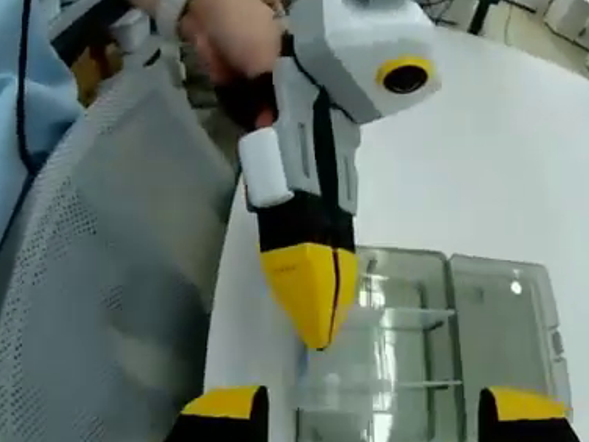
Depth to point [570, 18], please. (in inches) Digits only. 97.7
For this image, determine the depth of point [287, 101]. (in inches) Digits only. 5.4
Distance, point [315, 314] to point [570, 18] in inches? Digits only. 190.9
Point [392, 30] and point [440, 259]: which one is nearer to the camera? point [392, 30]
Work out how far point [315, 314] is from the camera's viewpoint. (in inches) Digits only. 5.4
Checking: how far is point [448, 254] from my camera right now in inches? Digits only. 11.7
Point [328, 317] — depth in inches? Digits only. 5.6
I'd like to know the distance between point [448, 254] and point [287, 101]. (in inches) Digits only. 9.4
